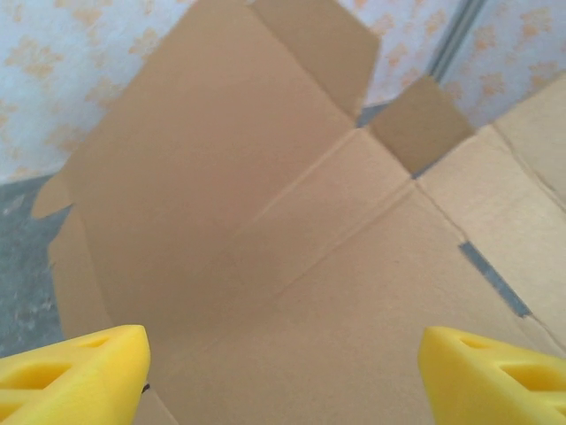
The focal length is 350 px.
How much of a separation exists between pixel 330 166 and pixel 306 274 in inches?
2.97

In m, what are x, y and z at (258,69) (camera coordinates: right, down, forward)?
(-0.015, -0.106, 0.257)

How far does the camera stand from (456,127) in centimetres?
21.2

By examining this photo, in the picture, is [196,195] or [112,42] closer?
[196,195]

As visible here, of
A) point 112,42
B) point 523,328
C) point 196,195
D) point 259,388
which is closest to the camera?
point 523,328

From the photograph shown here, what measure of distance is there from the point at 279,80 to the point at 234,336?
0.19 m

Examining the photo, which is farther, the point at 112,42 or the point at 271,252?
the point at 112,42

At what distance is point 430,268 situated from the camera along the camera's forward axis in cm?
22.0

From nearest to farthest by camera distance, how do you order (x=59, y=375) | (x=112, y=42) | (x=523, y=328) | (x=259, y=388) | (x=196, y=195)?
1. (x=59, y=375)
2. (x=523, y=328)
3. (x=259, y=388)
4. (x=196, y=195)
5. (x=112, y=42)

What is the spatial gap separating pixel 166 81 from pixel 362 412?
29.2 centimetres

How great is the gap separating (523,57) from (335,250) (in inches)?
26.86

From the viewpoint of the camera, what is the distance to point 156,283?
278 millimetres

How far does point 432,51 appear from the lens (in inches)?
30.45

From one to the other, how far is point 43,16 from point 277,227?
395 mm

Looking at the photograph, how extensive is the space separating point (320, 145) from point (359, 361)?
0.15m

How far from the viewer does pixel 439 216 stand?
0.718 ft

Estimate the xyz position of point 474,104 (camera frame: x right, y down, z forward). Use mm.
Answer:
(435, -243, 767)

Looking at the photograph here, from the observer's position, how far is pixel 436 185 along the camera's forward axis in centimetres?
22.0

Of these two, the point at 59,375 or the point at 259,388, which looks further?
the point at 259,388

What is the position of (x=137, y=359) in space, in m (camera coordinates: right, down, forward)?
(-0.036, 0.037, 0.088)

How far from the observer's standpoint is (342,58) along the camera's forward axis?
0.755 ft

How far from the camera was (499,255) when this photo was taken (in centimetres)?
21.4

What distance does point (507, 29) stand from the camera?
66.8 cm
